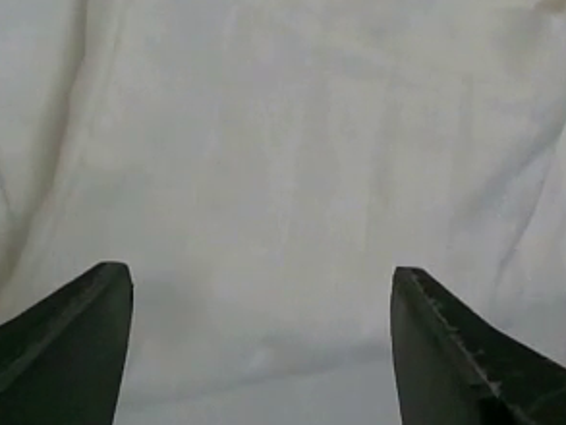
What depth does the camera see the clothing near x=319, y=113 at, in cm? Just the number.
29.6

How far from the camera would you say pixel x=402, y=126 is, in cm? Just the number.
32.6

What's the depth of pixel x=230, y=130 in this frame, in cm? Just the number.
27.2

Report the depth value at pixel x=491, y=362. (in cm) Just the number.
9.4

